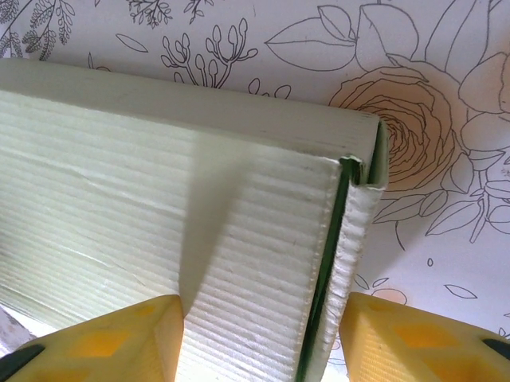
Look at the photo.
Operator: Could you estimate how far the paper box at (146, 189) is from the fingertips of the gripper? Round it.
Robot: Roughly 2 inches.
